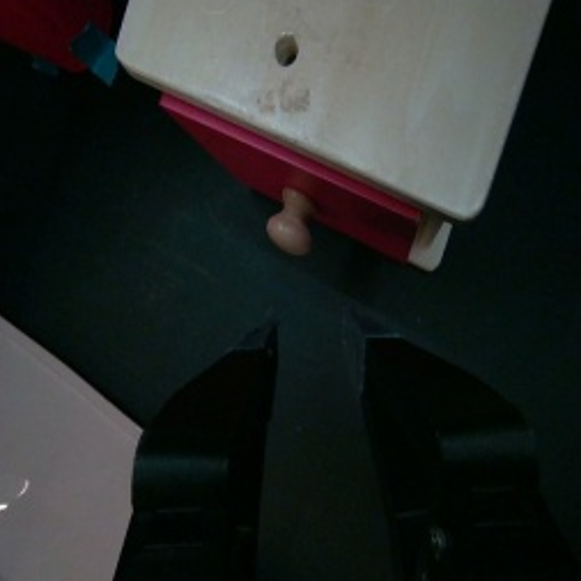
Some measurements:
Give the pixel coordinates of a round knob. (292, 226)
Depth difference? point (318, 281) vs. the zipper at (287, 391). zipper not visible
